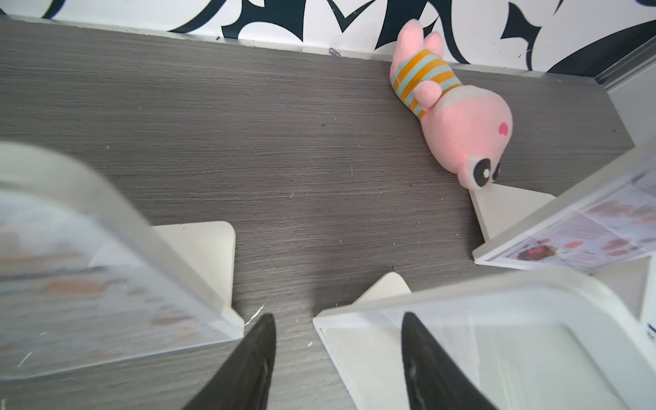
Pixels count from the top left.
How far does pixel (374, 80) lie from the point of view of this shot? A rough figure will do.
~14 in
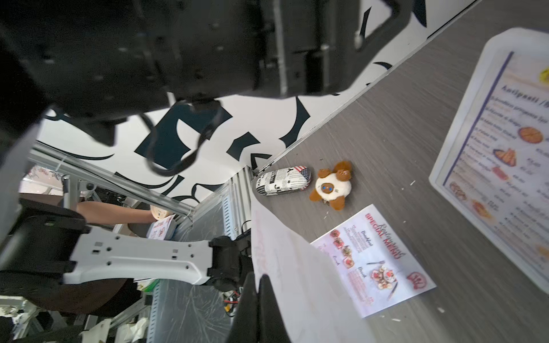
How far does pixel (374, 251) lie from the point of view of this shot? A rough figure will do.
~13 in
